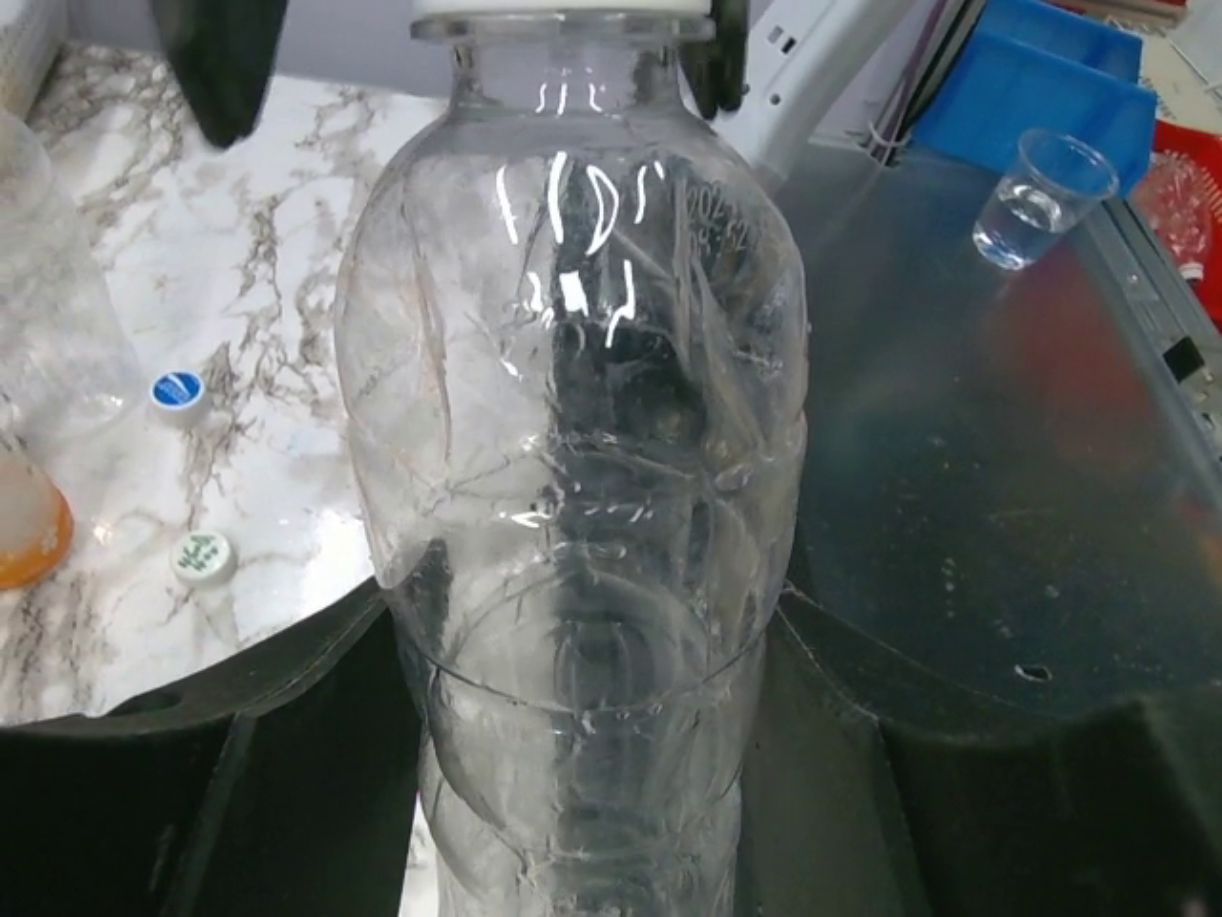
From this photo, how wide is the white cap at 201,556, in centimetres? 3.3 cm
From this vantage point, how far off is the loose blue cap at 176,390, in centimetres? Close to 42.7 cm.
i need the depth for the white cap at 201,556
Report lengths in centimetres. I'd say 38.7 cm.
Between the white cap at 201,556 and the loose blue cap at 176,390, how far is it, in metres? I'd say 0.106 m.
